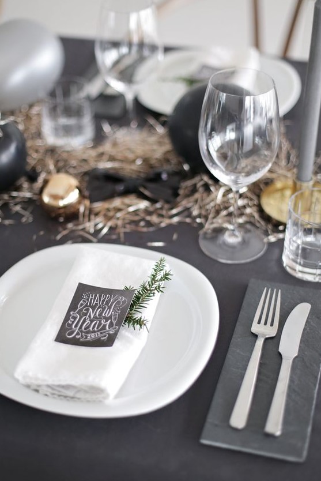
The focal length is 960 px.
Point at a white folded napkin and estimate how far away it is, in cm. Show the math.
Location: (85, 360)
Endpoints: (57, 395), (127, 256)
Span in pixels = √((127 − 57)² + (395 − 256)²) = 156 px
True span ≈ 16.0 cm
Depth = focal length × true span ÷ span in pixels = 960 × 16.0 ÷ 156 = 98.5 cm
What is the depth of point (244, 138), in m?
1.090
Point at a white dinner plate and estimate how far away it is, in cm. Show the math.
Location: (192, 61)
Endpoints: (144, 85), (299, 78)
Span in pixels = √((299 − 144)² + (85 − 78)²) = 155 px
True span ≈ 24.5 cm
Depth = focal length × true span ÷ span in pixels = 960 × 24.5 ÷ 155 = 151.7 cm
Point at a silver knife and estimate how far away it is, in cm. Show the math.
Location: (286, 365)
Endpoints: (271, 433), (302, 302)
Span in pixels = √((302 − 271)² + (433 − 302)²) = 135 px
True span ≈ 14.1 cm
Depth = focal length × true span ÷ span in pixels = 960 × 14.1 ÷ 135 = 100.3 cm
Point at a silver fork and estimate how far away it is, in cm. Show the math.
Location: (256, 356)
Endpoints: (236, 428), (274, 289)
Span in pixels = √((274 − 236)² + (428 − 289)²) = 144 px
True span ≈ 14.5 cm
Depth = focal length × true span ÷ span in pixels = 960 × 14.5 ÷ 144 = 96.7 cm
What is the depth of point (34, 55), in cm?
143.2
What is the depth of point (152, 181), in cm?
129.2
